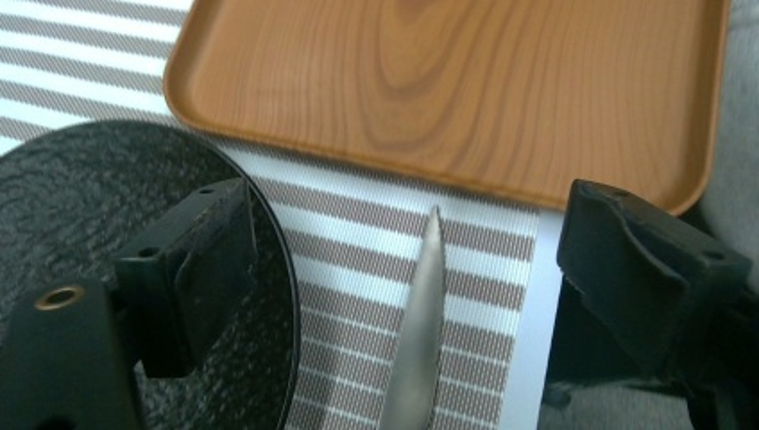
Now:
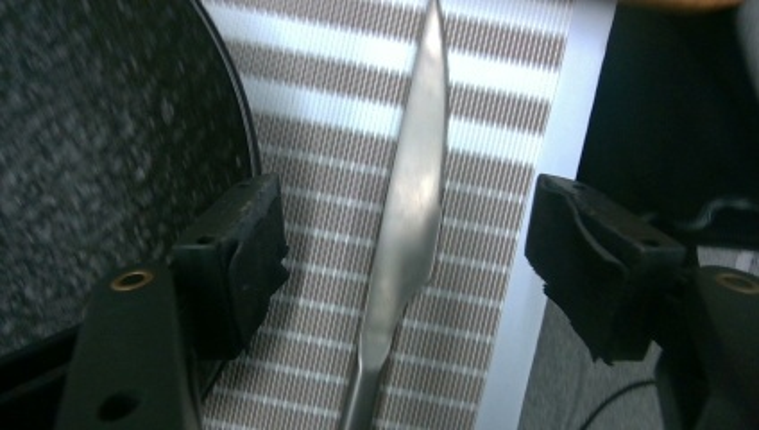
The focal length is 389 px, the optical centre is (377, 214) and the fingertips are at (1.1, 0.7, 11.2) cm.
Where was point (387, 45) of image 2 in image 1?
[400, 239]
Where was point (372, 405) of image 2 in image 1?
out of view
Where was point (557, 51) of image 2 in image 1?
[528, 249]
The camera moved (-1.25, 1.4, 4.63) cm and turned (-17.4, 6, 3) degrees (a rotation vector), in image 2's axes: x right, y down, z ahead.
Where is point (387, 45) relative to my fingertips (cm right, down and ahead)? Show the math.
Match in image 1: (400, 239)
Lens distortion: small
Without the rotation = (400, 239) rotated by (17.4, -6, -3) degrees = (357, 119)
Parallax in y = 119 − 45 = 74 px
Pixels from centre = 119 − 214 = -95 px
Depth = (focal length × move down − pixels from centre × move ahead) / parallax = (389 × 1.4 − (-95) × 4.63) / 74 = (544.6 − (-439.85)) / 74 = 984.45 / 74 = 13.3 cm
Right of the camera = (x − centre x) × depth / focal length = (387 − 377) × 13.3 / 389 = 0.3 cm
Down from the camera = (y − centre y) × depth / focal length = (45 − 214) × 13.3 / 389 = -5.8 cm
From the fingertips = (right, down, depth) − fingertips = (0.3, -5.8, 13.3) − (1.1, 0.7, 11.2) = (-0.8, -6.5, 2.1) cm
Between the fingers? no
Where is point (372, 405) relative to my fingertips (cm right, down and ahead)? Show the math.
Match in image 1: out of view, so can't triangulate
Estimated depth ≈ 14.0 cm
Right of the camera = (x − centre x) × depth / focal length = (372 − 377) × 14.0 / 389 = -0.2 cm
Down from the camera = (y − centre y) × depth / focal length = (405 − 214) × 14.0 / 389 = 6.9 cm
From the fingertips = (right, down, depth) − fingertips = (-0.2, 6.9, 14.0) − (1.1, 0.7, 11.2) = (-1.3, 6.2, 2.8) cm
Between the fingers? no
